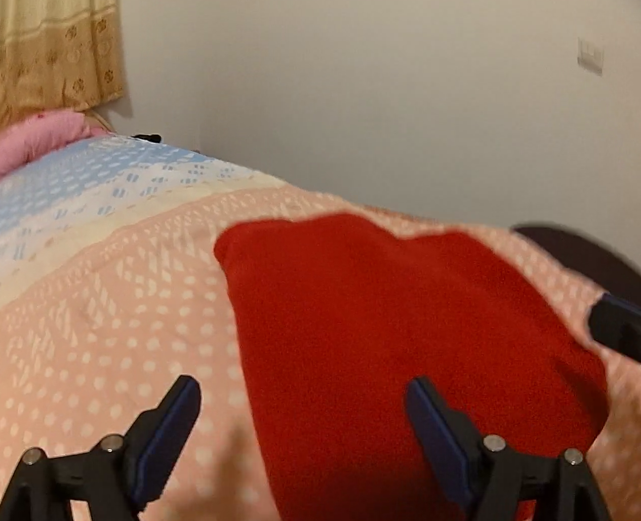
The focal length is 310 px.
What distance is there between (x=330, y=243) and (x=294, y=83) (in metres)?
1.36

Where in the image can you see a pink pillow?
(31, 147)

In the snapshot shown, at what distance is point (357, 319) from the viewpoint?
6.49 inches

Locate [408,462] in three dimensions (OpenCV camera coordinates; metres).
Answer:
(0.036, 0.077, 0.099)

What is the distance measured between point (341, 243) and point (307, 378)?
0.375 ft

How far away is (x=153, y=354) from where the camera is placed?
19.1cm

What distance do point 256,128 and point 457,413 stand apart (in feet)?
5.66

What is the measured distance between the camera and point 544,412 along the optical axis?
0.358 ft

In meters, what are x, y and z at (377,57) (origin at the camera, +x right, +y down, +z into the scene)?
(0.235, -0.811, 1.025)

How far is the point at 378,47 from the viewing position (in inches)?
39.25

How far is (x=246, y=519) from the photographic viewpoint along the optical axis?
104 mm

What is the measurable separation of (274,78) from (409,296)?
1514mm

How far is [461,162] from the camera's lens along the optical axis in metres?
1.05

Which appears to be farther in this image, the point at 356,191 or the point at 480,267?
the point at 356,191

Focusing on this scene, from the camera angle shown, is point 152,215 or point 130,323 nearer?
point 130,323

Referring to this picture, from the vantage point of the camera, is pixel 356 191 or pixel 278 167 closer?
pixel 356 191

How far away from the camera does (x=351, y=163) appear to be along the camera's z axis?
1.36m

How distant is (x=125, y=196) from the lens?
41.7cm
